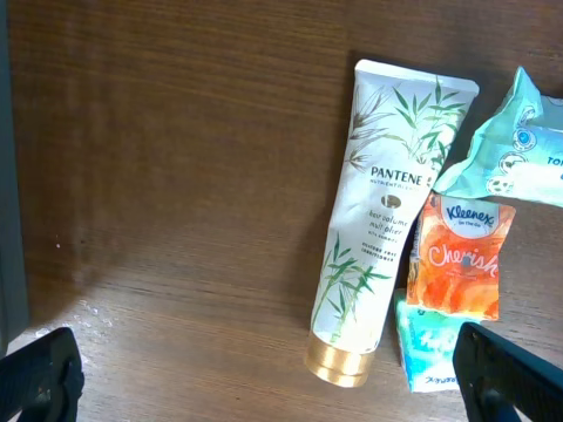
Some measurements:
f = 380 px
- Is the distance from the camera to point column 346, row 328 smaller than the distance from the camera to point column 40, row 247? Reply YES or NO.
- YES
- Point column 155, row 80 further away than point column 385, row 392? Reply YES or NO.
- NO
- What distance separates point column 359, row 32 from the camera?
- 24.9 centimeters
- I want to know how far point column 486, row 382 is from the camera.
- 8.3 centimeters
- Tell me the distance from the viewpoint to point column 490, row 172.
- 22.7 centimeters
- Not the pixel distance, the real one: how far is point column 486, row 382 from point column 385, row 392?
- 25.8 centimeters
